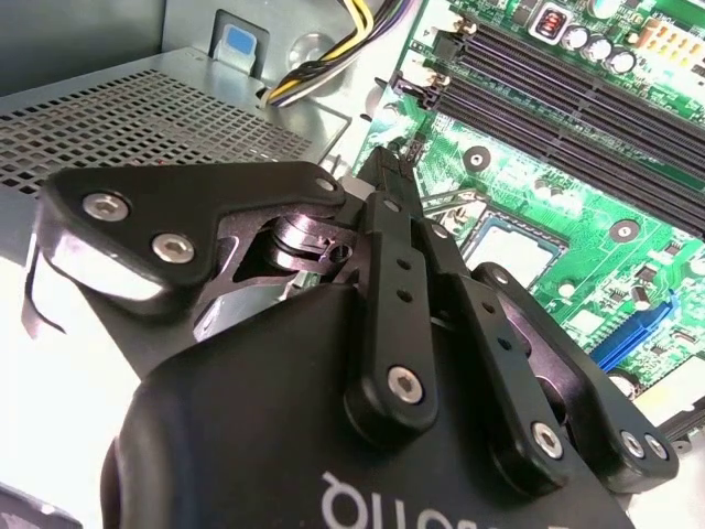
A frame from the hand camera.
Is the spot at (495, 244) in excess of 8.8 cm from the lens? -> yes
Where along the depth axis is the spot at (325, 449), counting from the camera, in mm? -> Roughly 62 mm.
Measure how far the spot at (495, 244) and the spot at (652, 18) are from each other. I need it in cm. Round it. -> 10 cm or so.
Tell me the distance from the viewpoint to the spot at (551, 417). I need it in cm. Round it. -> About 8 cm.
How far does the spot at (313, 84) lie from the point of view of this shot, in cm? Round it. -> Looks like 18 cm.
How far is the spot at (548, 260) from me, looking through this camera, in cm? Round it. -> The depth is 21 cm.
